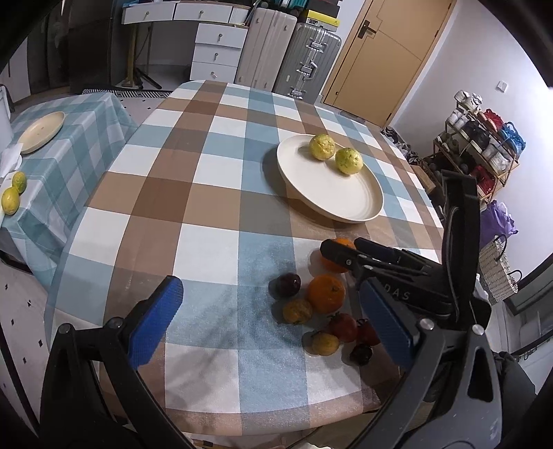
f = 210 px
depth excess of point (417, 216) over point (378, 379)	22 cm.
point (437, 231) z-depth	39 cm.
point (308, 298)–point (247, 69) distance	159 cm.
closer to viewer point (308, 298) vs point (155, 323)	Point (155, 323).
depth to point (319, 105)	193 cm.
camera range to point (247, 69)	127 cm.
